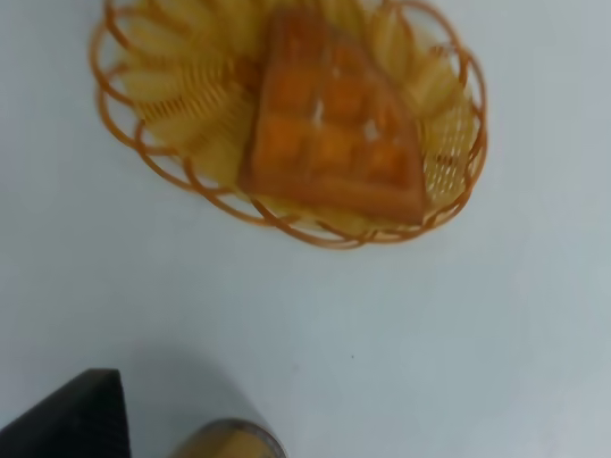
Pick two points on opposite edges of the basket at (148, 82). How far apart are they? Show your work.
True size ≈ 19.2 cm
Edges: (99, 111), (485, 111)
Size in the image = 485 - 99 = 386 px
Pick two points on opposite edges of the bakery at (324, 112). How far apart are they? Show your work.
True size ≈ 7.5 cm
Edges: (260, 98), (417, 133)
Size in the image = √((417 - 260)² + (133 - 98)²) = 161 px
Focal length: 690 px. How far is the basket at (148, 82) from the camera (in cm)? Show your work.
Depth = focal length · true size / size in the image = 690 · 19.2 / 386 = 34.3 cm
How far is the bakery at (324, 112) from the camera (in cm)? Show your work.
Depth = focal length · true size / size in the image = 690 · 7.5 / 161 = 32.1 cm
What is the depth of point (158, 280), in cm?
35.6
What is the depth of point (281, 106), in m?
0.319
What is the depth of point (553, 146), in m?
0.345
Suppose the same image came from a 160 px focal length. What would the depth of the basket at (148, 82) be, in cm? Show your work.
Depth = focal length · true size / size in the image = 160 · 19.2 / 386 = 8.0 cm
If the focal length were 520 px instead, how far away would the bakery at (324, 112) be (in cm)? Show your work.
Depth = focal length · true size / size in the image = 520 · 7.5 / 161 = 24.2 cm
